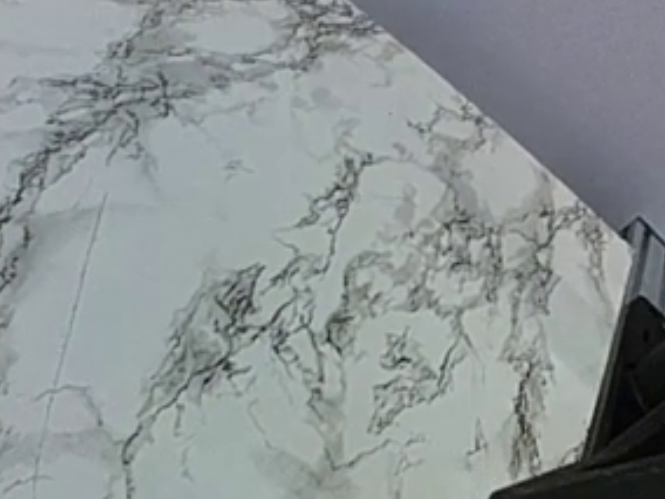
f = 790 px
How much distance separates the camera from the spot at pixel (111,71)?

43.4 cm.

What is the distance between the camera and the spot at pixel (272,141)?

46.8 cm.

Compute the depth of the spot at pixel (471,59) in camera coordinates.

66.6 cm.

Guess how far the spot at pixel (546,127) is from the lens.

66.8 cm.

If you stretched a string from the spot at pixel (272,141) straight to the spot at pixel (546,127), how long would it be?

30.1 cm.

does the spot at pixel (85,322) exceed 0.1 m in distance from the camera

Yes.

